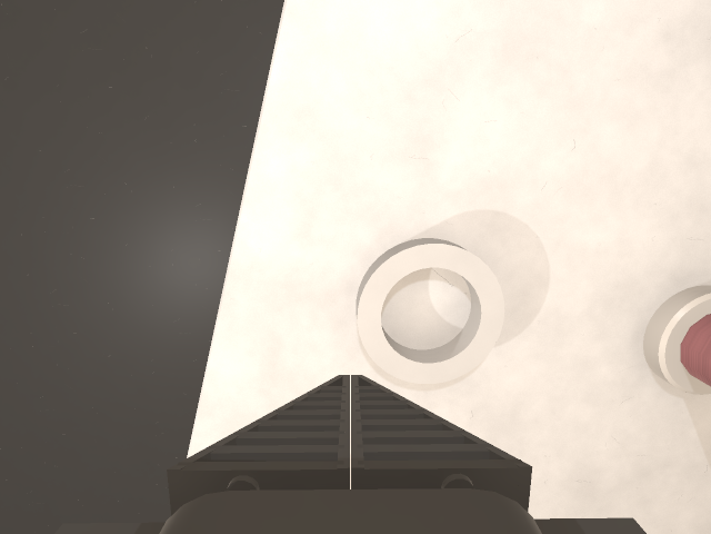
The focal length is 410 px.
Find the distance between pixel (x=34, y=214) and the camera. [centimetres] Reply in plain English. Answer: Around 97.3cm.
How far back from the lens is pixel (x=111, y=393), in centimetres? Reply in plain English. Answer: 108.8cm.
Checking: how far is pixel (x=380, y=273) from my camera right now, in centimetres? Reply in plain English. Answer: Estimated at 29.7cm.
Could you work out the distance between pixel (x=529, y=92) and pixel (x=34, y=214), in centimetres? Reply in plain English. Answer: The distance is about 111.9cm.
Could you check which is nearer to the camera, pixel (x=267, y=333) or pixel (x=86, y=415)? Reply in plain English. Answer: Pixel (x=267, y=333) is closest.
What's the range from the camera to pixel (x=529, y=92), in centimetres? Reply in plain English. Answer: Close to 29.5cm.
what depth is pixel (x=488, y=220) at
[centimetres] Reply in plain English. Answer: The camera is 31.6cm from pixel (x=488, y=220).
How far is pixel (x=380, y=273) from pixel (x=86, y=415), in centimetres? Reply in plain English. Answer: They're about 116.5cm apart.
